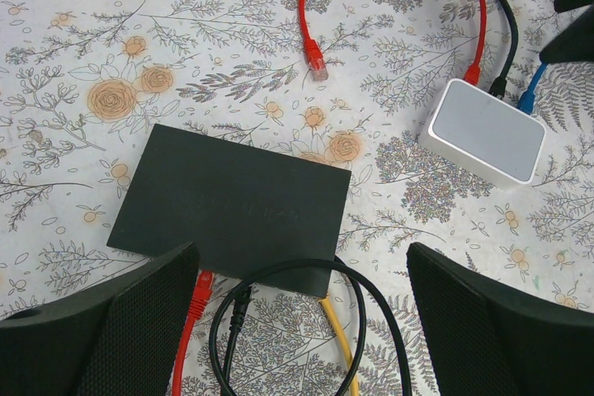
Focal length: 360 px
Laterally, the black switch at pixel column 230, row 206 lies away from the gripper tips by 6 centimeters left.
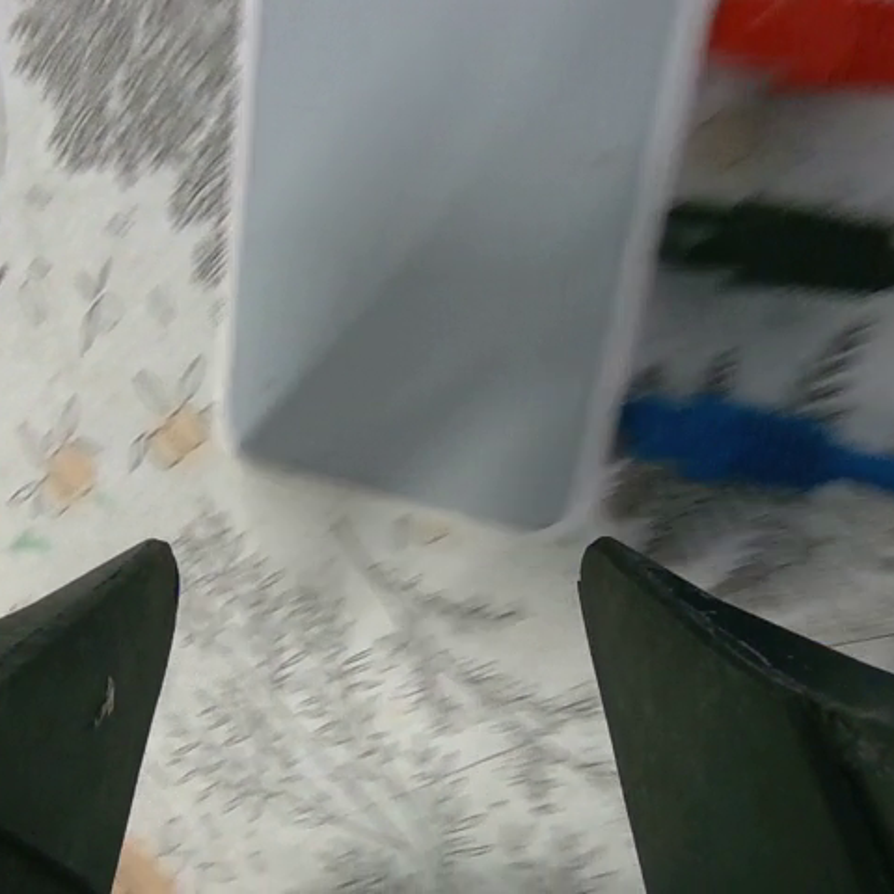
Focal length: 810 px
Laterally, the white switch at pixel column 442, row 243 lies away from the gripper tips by 1 centimeter right.
